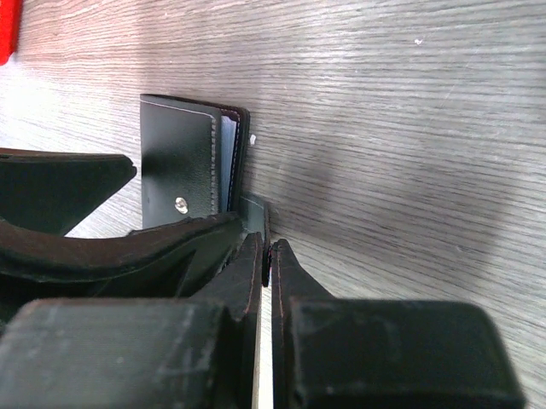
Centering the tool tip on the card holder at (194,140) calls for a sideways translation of 36 mm to the left.
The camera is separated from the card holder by 162 mm.
